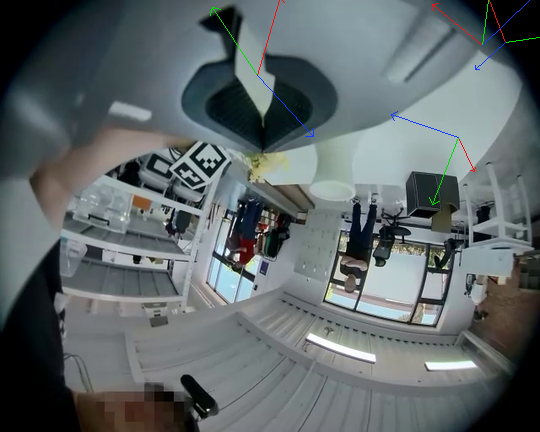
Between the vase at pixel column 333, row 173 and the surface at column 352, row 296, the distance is 4.15 m.
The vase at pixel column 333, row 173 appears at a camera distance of 0.14 m.
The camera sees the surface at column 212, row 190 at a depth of 1.10 m.
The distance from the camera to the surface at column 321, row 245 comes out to 3.00 m.
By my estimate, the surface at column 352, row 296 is 2.75 m from the camera.
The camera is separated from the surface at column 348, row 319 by 2.35 m.
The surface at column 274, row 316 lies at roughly 2.52 m from the camera.
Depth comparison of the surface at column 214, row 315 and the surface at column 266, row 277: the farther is the surface at column 266, row 277.
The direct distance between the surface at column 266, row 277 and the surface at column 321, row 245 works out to 2.23 m.
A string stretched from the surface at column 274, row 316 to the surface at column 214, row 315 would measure 1.48 m.
